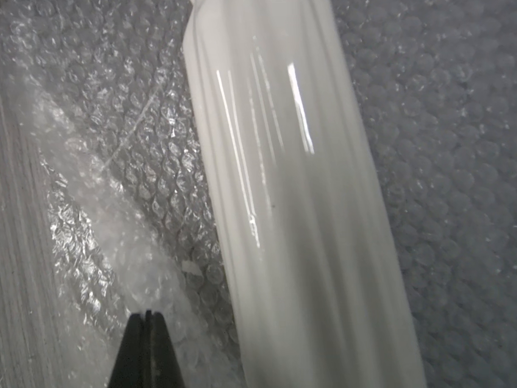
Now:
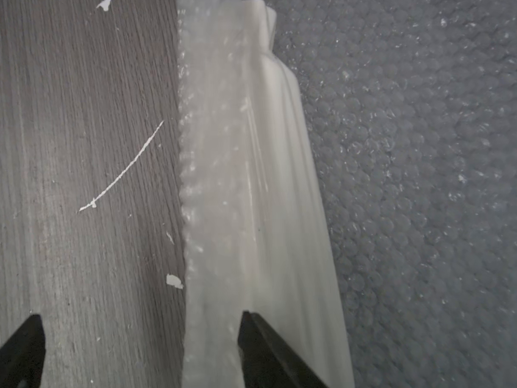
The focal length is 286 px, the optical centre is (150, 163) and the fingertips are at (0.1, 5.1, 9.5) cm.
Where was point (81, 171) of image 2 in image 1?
[73, 150]
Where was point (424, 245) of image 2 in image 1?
out of view
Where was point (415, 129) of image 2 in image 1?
[502, 49]
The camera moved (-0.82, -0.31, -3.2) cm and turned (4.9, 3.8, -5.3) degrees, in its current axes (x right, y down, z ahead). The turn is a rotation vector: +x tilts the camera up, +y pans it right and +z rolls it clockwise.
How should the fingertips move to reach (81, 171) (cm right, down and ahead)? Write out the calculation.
Match in image 1: (73, 150)
Lens distortion: small
Corrected for the turn = (73, 150) rotated by (-4.9, -3.8, 5.3) degrees = (53, 166)
Shift in x = 53 − 81 = -28 px
Pixels from centre = 53 − 150 = -97 px
Depth = (focal length × move right − pixels from centre × move ahead) ÷ shift = (286 × (-0.82) − (-97) × (-3.2)) ÷ (-28) = (-234.52 − 310.4) ÷ (-28) = -544.92 ÷ (-28) = 19.5 cm
Right of the camera = (x − centre x) × depth ÷ focal length = (81 − 150) × 19.5 ÷ 286 = -4.7 cm
Down from the camera = (y − centre y) × depth ÷ focal length = (171 − 163) × 19.5 ÷ 286 = 0.5 cm
From the fingertips = (right, down, depth) − fingertips = (-4.7, 0.5, 19.5) − (0.1, 5.1, 9.5) = (-4.8, -4.6, 10.0) cm
Between the fingers? no
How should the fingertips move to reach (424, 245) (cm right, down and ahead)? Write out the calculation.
Match in image 1: out of view, so can't triangulate
Depth by eye ≈ 16.9 cm
Right of the camera ≈ 16.3 cm
Down from the camera ≈ 4.5 cm
From the fingertips = (right, down, depth) − fingertips = (16.3, 4.5, 16.9) − (0.1, 5.1, 9.5) = (16.2, -0.6, 7.4) cm
Between the fingers? no
